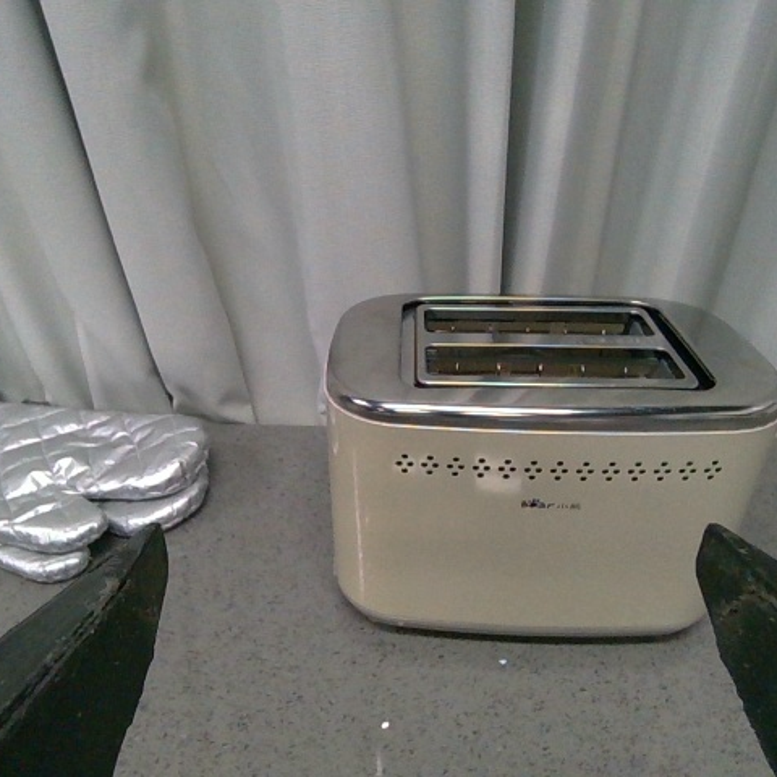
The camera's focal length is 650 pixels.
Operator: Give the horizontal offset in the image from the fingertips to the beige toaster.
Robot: 7.8 centimeters to the right.
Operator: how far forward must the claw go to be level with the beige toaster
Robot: About 19.3 centimeters.
